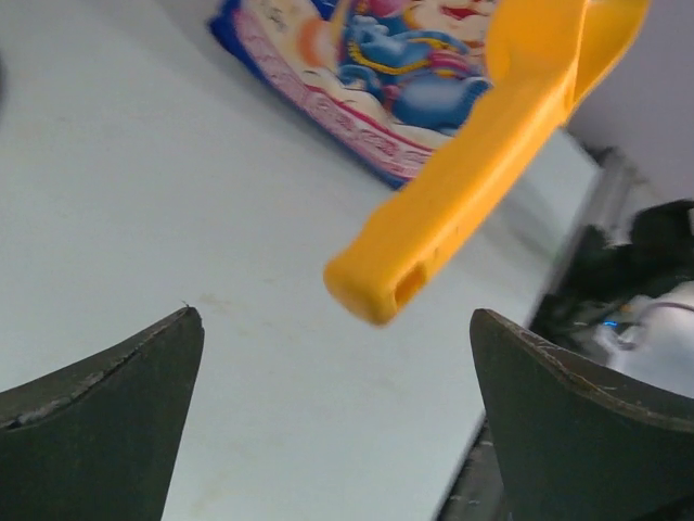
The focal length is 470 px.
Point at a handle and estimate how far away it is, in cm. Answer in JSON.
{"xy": [421, 227], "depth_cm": 13.7}
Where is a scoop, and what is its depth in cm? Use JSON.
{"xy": [557, 40], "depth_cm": 16.2}
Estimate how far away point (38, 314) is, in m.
0.320
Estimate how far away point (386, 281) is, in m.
0.130
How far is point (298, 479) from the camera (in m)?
0.357
